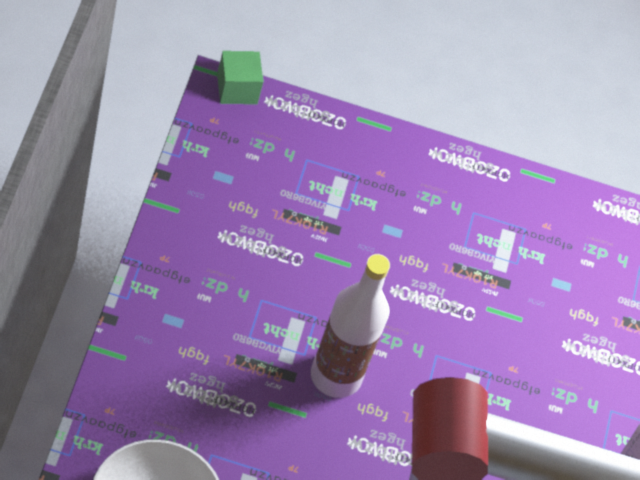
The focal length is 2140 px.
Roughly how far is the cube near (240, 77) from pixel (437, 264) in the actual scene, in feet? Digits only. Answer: 1.4
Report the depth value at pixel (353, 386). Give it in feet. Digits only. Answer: 10.0
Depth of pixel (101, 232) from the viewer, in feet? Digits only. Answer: 13.1
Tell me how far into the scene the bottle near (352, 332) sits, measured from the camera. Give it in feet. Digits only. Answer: 9.6
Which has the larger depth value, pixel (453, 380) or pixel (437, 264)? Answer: pixel (437, 264)
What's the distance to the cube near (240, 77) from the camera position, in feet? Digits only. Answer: 10.8
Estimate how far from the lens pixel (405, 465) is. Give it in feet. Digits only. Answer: 9.9
